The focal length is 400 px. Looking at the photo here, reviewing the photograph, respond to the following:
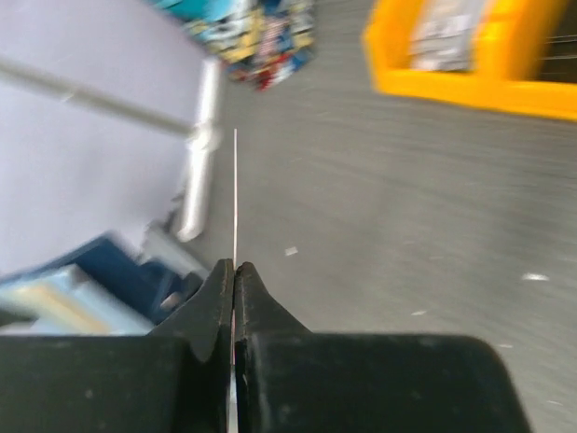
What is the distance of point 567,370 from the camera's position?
332mm

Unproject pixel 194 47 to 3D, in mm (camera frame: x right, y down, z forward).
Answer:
(-188, -336, 786)

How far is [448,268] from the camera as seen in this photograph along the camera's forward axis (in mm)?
404

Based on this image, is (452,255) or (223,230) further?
(223,230)

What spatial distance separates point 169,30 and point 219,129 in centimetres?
22.5

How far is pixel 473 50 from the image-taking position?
391 mm

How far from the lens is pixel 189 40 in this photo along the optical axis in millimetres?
776

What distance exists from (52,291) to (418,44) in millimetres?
411

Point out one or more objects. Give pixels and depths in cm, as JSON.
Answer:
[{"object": "card holder", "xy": [61, 291], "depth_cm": 26.2}]

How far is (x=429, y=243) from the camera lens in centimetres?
42.1

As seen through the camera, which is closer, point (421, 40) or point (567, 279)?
point (567, 279)

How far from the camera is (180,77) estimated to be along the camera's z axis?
0.79 m

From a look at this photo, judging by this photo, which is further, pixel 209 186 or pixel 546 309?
pixel 209 186

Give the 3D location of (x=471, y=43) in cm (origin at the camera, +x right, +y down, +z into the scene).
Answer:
(16.5, -15.8, 38.9)

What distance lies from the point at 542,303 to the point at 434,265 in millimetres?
92

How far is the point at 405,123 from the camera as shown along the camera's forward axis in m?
0.46

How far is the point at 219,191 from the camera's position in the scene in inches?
26.82

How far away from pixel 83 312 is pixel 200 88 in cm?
63.9
